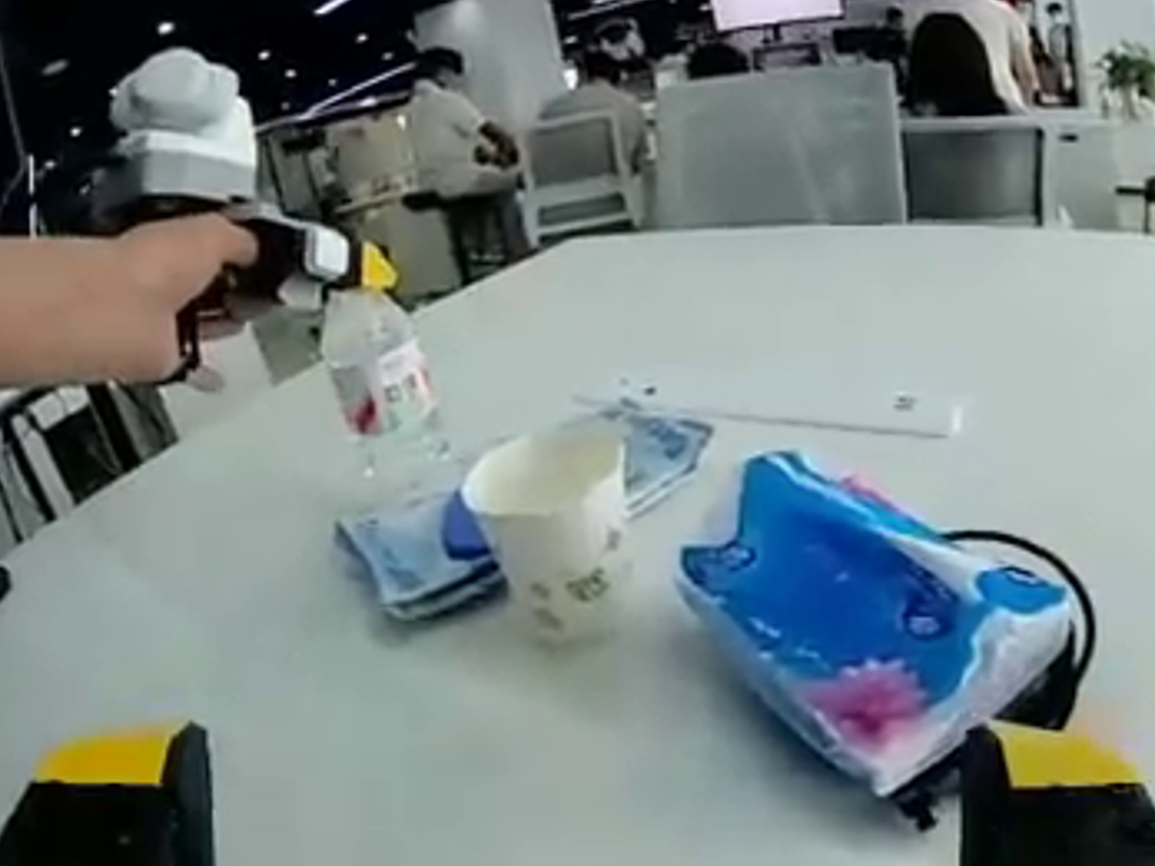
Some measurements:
**the paper cup located at <565, 592>, width
Tell me briefly.**
About 5.9 cm.

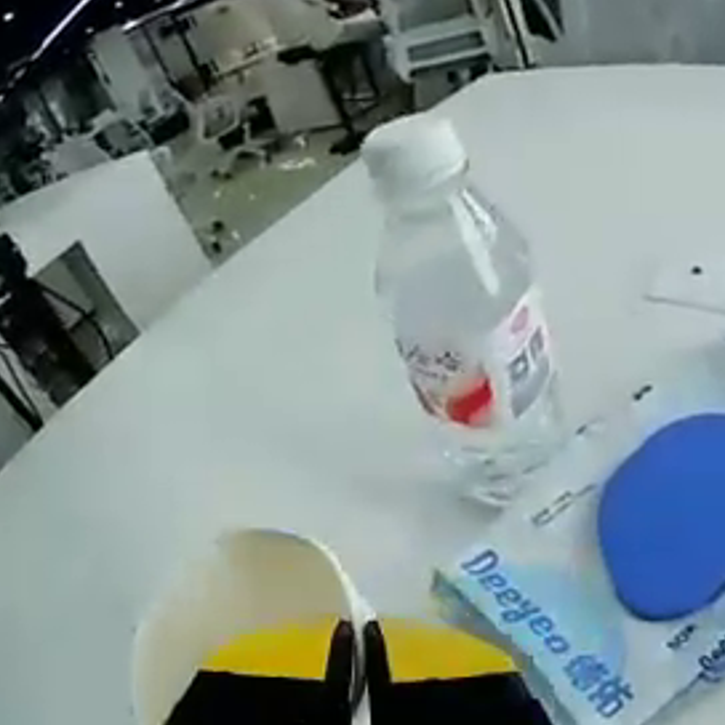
**the bottle located at <454, 275>, width
Tell me briefly.**
About 5.6 cm.

